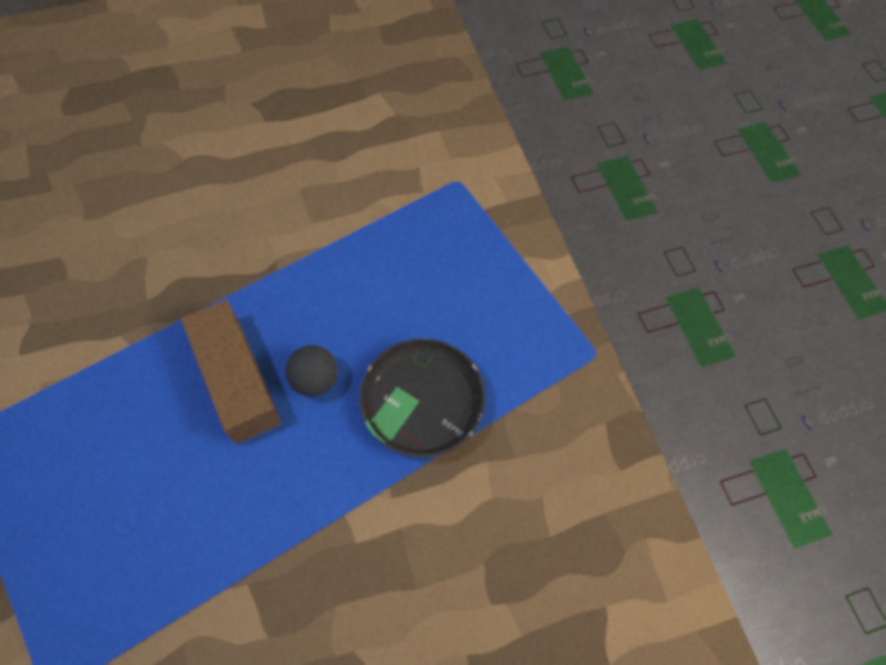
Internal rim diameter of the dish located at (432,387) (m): 0.092m
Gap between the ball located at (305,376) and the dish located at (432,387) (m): 0.020m
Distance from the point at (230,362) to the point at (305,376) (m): 0.057m
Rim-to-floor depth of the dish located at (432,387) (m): 0.013m
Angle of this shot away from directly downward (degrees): 26°
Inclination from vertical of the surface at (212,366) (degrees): 90°
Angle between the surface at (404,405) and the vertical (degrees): 90°
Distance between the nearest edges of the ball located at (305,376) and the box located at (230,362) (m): 0.017m
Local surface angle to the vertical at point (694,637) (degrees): 90°
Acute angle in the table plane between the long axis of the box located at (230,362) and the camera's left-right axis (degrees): 63°
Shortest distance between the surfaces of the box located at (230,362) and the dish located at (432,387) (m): 0.061m
